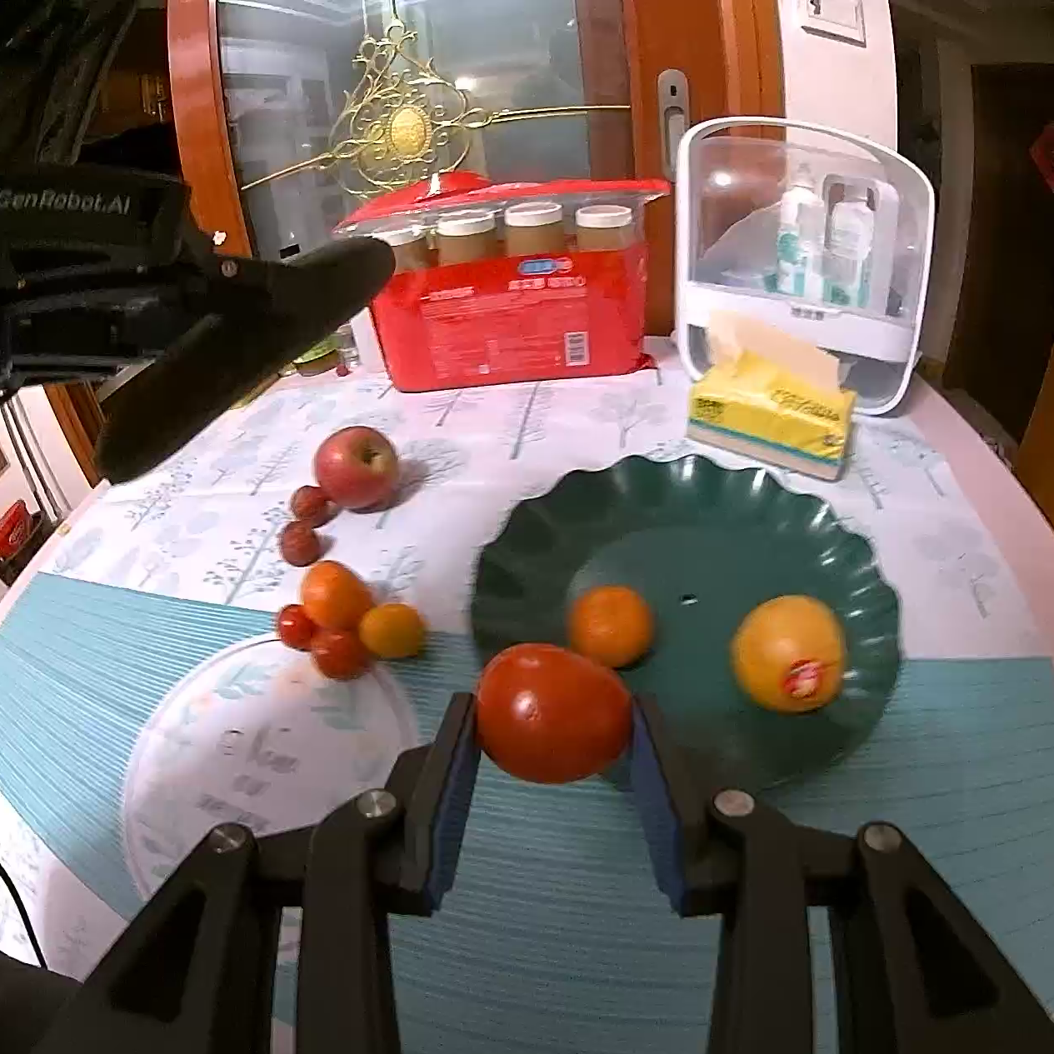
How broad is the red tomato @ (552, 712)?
3.5 centimeters.

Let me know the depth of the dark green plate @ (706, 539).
31.5 centimeters.

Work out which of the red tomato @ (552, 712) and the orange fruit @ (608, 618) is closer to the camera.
The red tomato.

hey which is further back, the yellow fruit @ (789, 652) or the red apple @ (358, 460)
The red apple.

